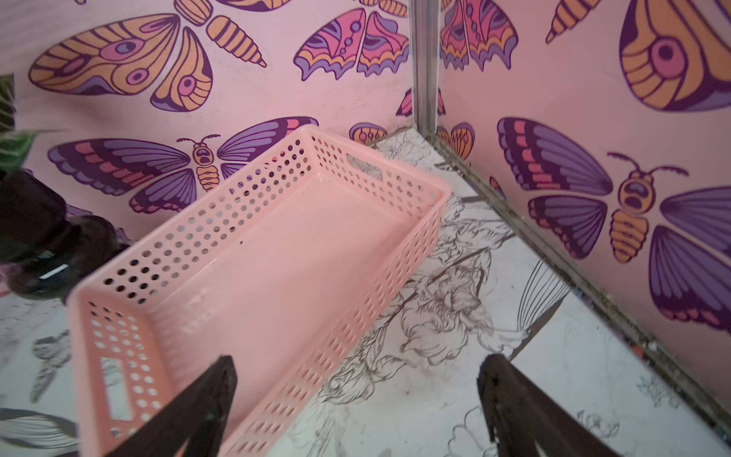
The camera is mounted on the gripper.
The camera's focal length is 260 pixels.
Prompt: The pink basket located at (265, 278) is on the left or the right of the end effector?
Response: Left.

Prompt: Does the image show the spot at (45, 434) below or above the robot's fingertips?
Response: Below.

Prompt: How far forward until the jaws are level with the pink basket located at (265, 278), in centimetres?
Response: 21 centimetres.

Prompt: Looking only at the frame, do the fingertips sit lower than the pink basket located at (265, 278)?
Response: Yes.

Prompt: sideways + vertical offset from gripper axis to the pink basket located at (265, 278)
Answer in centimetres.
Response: Left by 12 centimetres and down by 12 centimetres.

